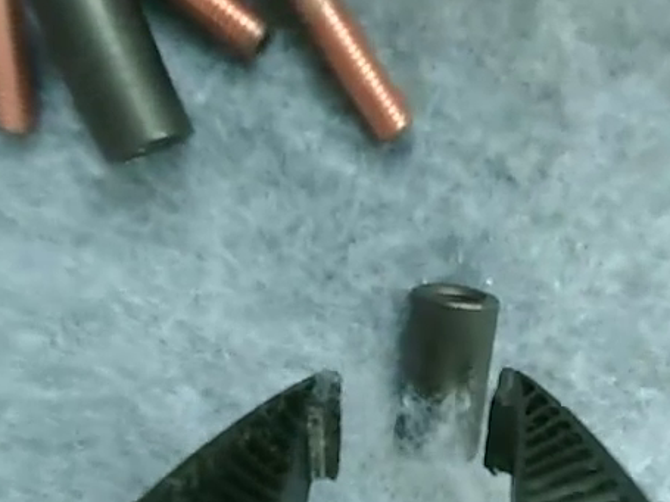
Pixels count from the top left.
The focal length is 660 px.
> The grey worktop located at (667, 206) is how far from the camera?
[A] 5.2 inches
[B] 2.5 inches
[A] 5.2 inches
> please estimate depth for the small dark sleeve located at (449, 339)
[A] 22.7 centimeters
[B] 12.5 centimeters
[B] 12.5 centimeters
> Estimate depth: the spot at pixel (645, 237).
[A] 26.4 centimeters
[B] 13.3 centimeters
[B] 13.3 centimeters
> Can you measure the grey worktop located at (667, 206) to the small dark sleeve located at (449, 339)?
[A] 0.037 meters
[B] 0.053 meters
[B] 0.053 meters
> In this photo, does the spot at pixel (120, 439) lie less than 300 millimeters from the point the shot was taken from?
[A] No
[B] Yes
[B] Yes
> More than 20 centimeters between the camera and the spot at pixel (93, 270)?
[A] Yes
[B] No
[B] No
